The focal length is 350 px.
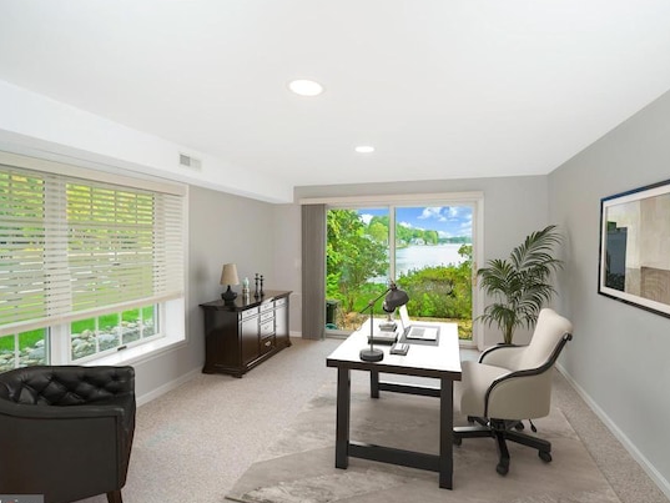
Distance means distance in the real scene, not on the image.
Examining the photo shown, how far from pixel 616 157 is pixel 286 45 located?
8.43 feet

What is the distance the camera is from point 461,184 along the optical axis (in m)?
4.66

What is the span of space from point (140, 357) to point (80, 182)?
1558 mm

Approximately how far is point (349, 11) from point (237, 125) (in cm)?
153

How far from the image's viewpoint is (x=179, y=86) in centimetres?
198

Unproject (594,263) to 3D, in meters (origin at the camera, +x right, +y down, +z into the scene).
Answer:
(2.30, 0.11, 2.97)

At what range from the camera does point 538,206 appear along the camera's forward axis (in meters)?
4.38

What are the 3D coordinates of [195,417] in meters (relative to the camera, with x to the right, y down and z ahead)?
(-1.16, 1.39, 3.01)

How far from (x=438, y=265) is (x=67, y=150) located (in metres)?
4.18

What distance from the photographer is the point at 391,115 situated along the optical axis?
7.76 feet

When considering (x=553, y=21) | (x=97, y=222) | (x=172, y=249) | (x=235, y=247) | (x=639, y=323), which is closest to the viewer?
(x=553, y=21)

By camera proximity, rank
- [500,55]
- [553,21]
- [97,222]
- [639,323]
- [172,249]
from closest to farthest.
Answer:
[553,21], [500,55], [639,323], [97,222], [172,249]

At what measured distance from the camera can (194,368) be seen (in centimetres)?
395

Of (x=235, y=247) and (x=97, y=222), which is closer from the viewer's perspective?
(x=97, y=222)

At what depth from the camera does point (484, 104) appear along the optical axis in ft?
6.97

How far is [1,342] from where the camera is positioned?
8.42ft

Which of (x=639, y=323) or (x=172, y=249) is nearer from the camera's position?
(x=639, y=323)

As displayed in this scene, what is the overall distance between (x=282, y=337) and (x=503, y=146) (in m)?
3.57

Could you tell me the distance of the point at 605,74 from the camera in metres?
1.72

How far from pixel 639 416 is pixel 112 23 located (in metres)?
3.59

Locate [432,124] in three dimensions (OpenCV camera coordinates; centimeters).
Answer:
(71, -92, 253)

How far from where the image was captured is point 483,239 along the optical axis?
4602 mm

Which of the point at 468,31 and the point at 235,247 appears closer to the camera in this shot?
the point at 468,31
